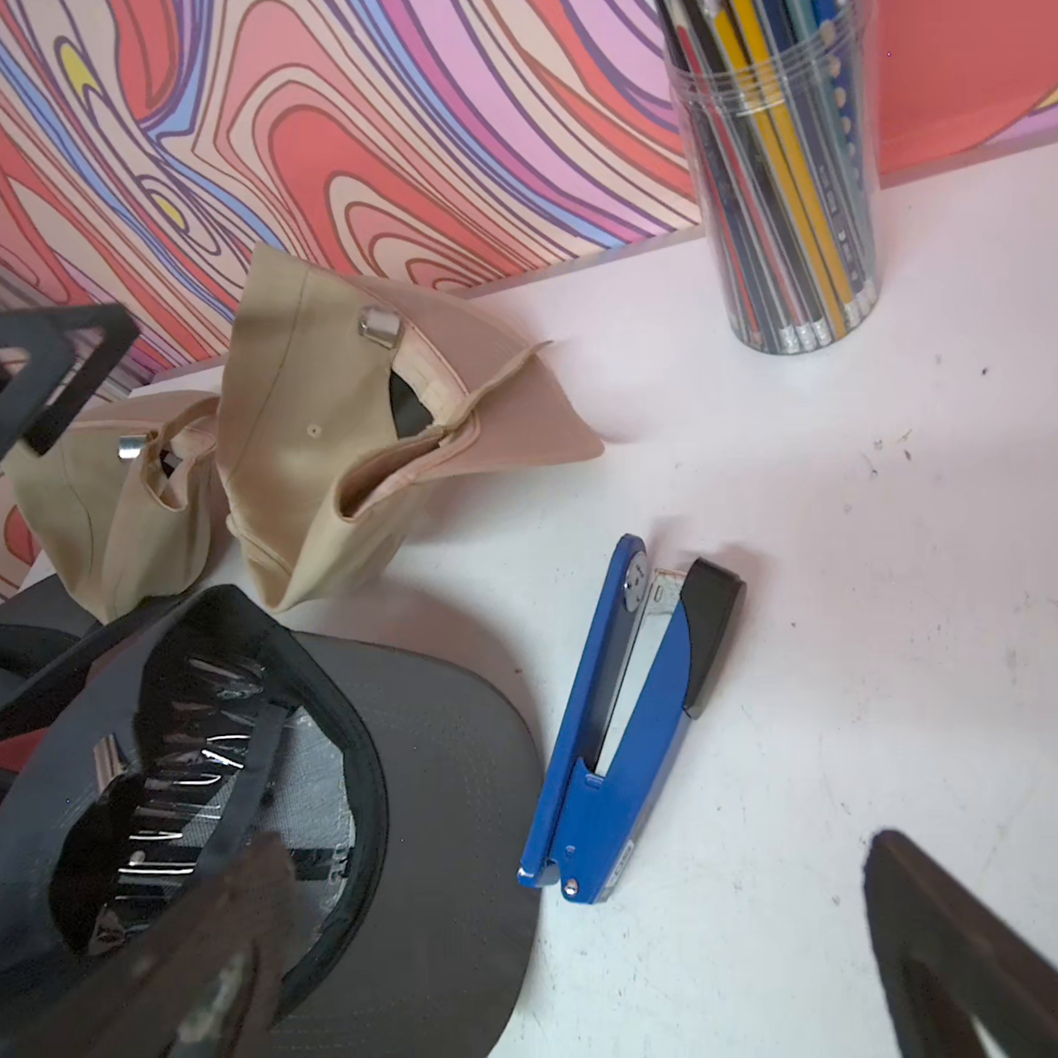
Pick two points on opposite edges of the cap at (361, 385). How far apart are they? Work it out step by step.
Actual size ≈ 18.1 cm
Endpoints: (217, 460), (490, 319)
Size in the image = √((490 − 217)² + (460 − 319)²) = 307 px
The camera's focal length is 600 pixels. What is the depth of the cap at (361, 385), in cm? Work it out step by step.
Depth = focal length × actual size ÷ size in the image = 600 × 18.1 ÷ 307 = 35.4 cm
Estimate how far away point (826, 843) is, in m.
0.236
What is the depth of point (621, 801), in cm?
25.4
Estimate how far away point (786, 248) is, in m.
0.294
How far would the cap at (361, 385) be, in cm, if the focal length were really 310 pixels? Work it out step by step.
Depth = focal length × actual size ÷ size in the image = 310 × 18.1 ÷ 307 = 18.3 cm
